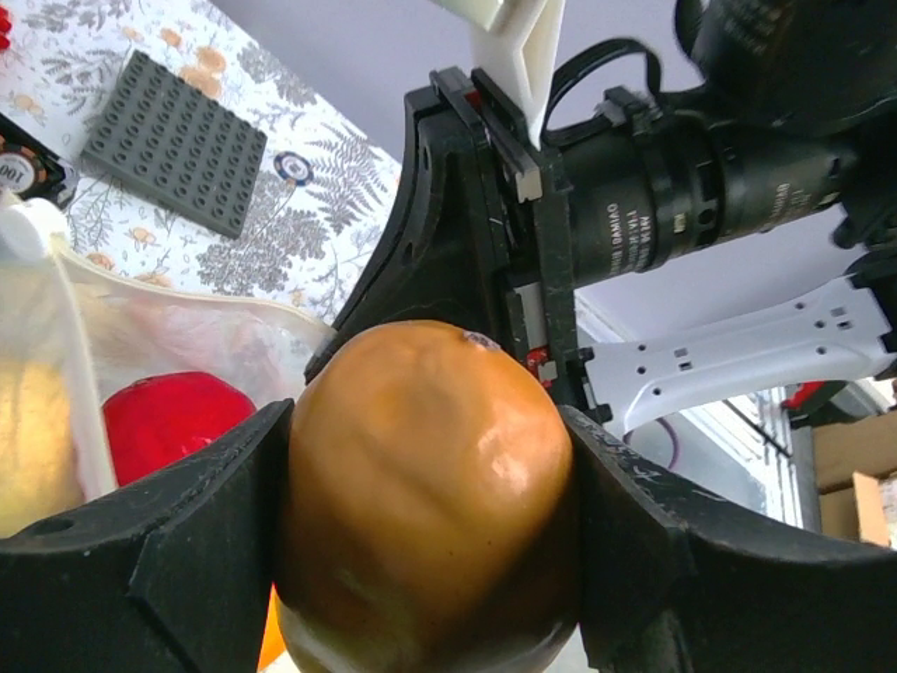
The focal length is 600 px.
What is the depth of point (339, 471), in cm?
10.8
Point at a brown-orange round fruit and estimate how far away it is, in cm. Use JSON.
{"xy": [429, 492], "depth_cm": 10.2}
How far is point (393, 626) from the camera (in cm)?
10.5
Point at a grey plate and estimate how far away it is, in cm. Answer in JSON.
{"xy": [171, 139], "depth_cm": 48.7}
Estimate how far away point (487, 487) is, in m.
0.102
